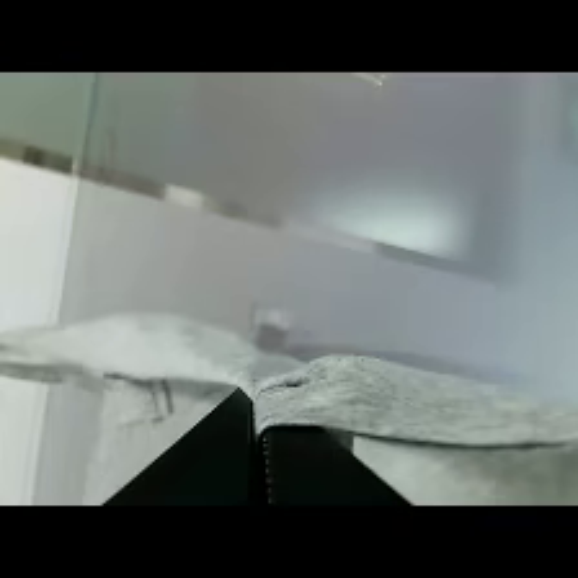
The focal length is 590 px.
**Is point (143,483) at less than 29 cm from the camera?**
yes

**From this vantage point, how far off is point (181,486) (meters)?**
~0.128 m

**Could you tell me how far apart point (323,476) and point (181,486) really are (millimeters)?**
~33 mm

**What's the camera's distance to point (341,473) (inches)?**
~5.5 in

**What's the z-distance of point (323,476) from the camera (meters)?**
~0.137 m

